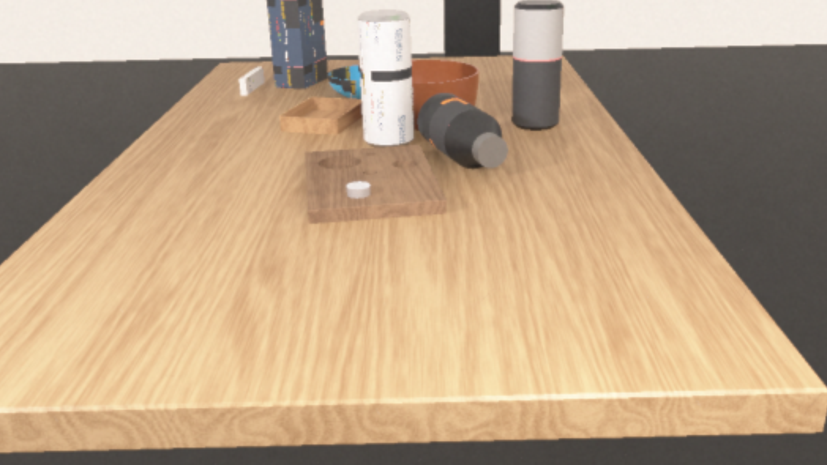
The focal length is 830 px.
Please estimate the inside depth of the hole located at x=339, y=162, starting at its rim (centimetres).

0.9

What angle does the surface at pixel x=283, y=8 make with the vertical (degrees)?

0

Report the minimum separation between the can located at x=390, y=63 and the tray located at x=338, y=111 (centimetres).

4.1

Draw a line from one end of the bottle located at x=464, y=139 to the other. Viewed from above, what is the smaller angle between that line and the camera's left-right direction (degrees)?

70

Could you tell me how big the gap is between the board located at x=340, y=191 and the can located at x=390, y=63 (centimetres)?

3.0

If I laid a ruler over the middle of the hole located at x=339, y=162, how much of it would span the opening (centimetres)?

4.0

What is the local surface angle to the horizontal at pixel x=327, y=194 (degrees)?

0

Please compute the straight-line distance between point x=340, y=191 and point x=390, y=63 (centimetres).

18.1

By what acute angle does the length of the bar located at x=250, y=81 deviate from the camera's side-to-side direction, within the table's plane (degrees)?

82

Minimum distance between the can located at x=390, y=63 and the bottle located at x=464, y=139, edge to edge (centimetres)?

1.3

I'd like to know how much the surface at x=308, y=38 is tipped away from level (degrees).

89

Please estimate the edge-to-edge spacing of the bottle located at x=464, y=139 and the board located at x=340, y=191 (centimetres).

1.1

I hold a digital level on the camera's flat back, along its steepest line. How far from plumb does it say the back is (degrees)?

23

